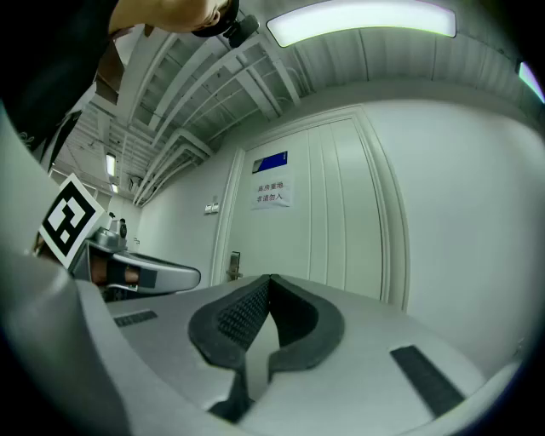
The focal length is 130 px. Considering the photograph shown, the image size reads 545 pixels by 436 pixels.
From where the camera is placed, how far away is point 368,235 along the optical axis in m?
0.485

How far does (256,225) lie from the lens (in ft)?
2.631

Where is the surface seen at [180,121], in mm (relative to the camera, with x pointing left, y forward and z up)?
(1169, 1216, 1182)

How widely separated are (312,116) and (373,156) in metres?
0.545

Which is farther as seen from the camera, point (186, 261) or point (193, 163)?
point (193, 163)

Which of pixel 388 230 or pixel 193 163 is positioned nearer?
pixel 388 230

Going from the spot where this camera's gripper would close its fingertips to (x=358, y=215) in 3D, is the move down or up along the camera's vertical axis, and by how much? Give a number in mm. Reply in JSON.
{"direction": "up", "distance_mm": 46}

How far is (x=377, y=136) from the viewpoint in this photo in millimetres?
536

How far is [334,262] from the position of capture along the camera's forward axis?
0.527 metres

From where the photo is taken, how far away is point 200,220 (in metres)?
1.172

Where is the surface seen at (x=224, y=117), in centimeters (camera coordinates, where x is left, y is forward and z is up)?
(58.0, 127.3, 114.9)

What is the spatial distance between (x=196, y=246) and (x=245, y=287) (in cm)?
125.9

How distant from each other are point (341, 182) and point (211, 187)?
3.820 feet

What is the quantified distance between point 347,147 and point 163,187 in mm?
3810

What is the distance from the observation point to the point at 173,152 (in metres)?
1.494

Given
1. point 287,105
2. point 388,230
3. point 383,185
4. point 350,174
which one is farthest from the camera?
point 287,105

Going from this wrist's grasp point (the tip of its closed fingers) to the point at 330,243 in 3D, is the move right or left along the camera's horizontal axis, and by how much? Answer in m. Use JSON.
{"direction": "right", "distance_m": 0.274}

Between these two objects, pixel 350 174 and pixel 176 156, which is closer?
pixel 350 174

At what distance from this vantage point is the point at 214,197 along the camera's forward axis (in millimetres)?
1143

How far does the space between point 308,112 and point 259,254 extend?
1113 mm

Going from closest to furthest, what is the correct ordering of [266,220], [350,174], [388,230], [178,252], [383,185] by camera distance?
[388,230] < [383,185] < [350,174] < [266,220] < [178,252]

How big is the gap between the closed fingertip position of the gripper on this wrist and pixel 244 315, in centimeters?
4.2

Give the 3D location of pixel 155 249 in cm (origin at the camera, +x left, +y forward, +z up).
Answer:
(215.3, 183.3, -63.8)

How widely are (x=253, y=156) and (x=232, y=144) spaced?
0.491 m

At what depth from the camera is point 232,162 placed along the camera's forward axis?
1.140 metres

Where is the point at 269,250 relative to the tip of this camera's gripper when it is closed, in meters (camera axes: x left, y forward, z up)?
(0.013, 0.598, -0.151)

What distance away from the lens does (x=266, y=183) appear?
2.824ft
